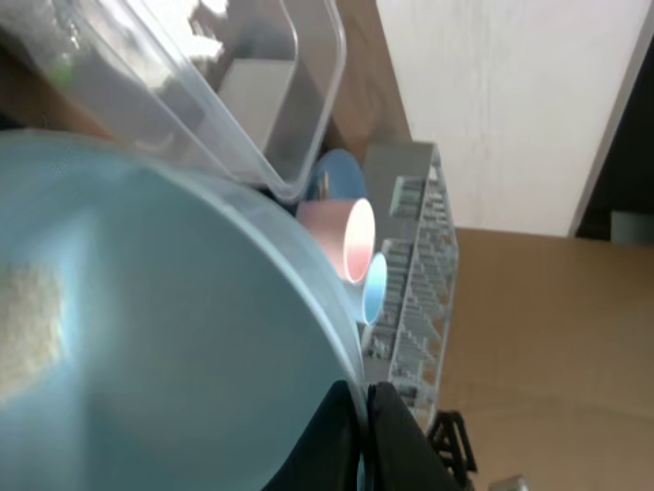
Between the spot at <596, 71> and the spot at <551, 231>, how much farther out is the latter? 0.493 m.
Depth reading at the spot at <56, 23>? 0.208 m.
Is the spot at <586, 353> nearer the camera than the spot at <91, 375>, or is it the reverse? The spot at <91, 375>.
